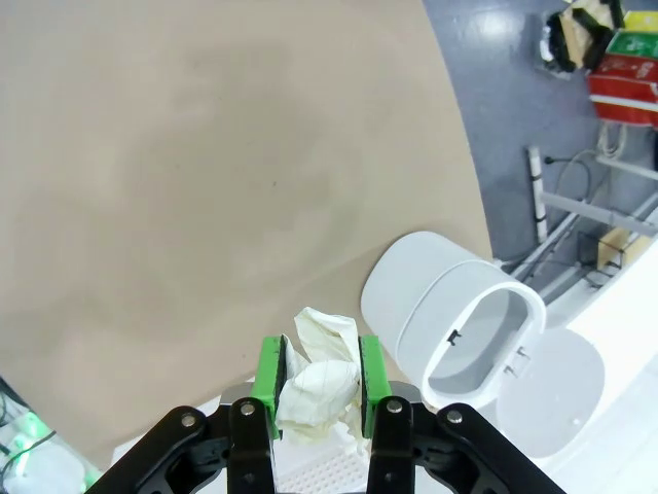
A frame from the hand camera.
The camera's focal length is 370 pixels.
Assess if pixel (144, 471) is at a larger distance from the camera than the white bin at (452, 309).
No
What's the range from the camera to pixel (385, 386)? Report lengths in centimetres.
11.2 cm.
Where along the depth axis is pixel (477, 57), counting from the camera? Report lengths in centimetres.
Its depth is about 128.3 cm.
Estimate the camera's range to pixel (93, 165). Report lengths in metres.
Depth: 0.268 m.
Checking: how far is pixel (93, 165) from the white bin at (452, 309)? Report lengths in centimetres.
roughly 32.1 cm
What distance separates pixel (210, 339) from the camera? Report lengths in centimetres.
Its depth is about 36.3 cm.
